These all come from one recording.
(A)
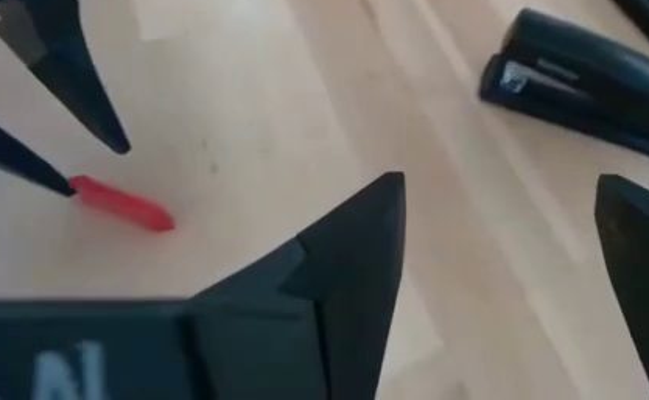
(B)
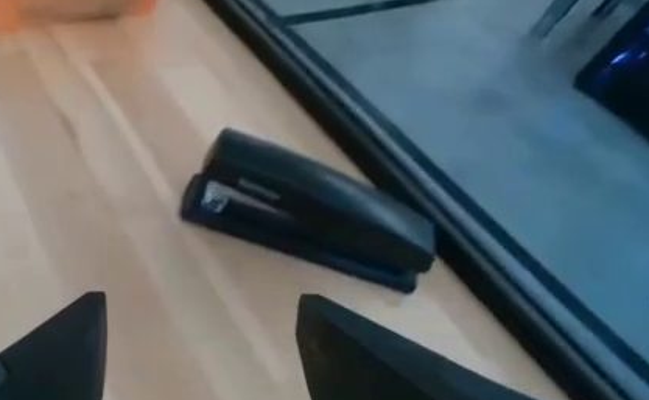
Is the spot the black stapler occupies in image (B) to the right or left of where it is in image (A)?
left
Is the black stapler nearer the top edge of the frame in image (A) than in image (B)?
yes
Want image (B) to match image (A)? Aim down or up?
down
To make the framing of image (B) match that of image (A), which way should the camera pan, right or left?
left
